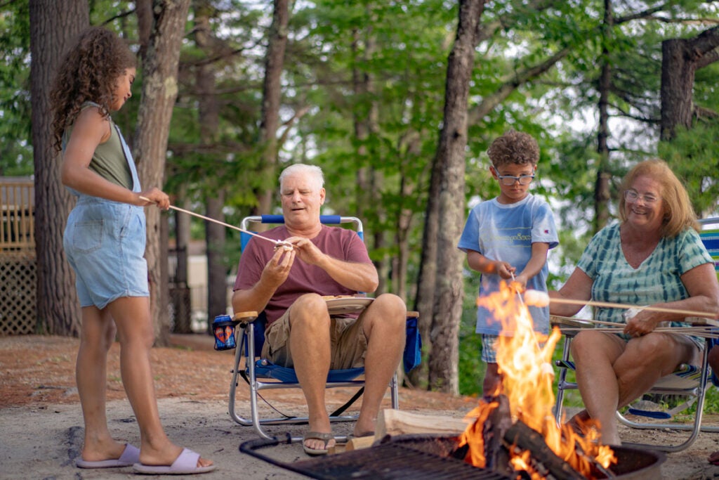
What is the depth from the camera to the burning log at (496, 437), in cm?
234.4
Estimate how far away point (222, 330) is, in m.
3.59
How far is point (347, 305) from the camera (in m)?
3.36
